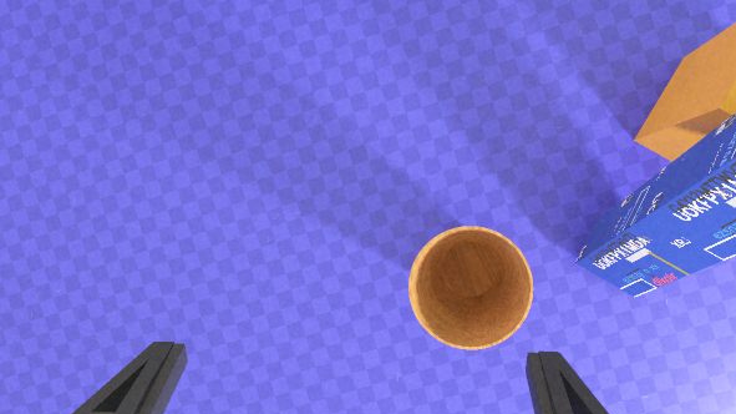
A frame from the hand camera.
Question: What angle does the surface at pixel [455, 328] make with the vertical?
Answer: 7°

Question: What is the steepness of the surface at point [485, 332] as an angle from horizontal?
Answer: 84°

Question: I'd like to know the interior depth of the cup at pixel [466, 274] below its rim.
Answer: 5 inches

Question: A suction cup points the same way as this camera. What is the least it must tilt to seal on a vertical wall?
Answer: 81°

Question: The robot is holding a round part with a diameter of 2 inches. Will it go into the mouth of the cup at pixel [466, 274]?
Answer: yes

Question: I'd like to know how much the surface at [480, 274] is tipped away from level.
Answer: 0°

